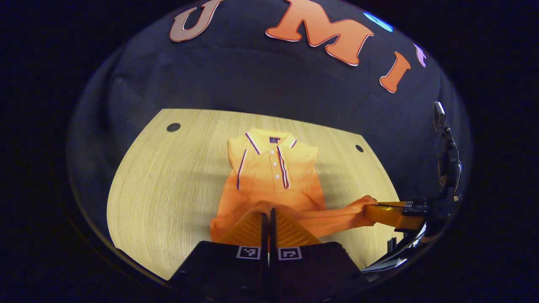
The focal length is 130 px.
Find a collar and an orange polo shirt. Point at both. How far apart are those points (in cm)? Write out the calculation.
Collar: at (259, 136), depth ≈ 47.4 cm
Orange polo shirt: at (272, 178), depth ≈ 36.7 cm
Difference across the image ≈ 15.5 cm
Depth difference = 47.4 - 36.7 = 10.7 cm
Total distance = sqrt(difference across the image^2 + depth difference^2) = sqrt(15.5^2 + 10.7^2) = 18.8 cm
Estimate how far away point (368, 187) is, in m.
0.423
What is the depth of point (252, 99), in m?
0.496
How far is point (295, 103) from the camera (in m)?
0.512
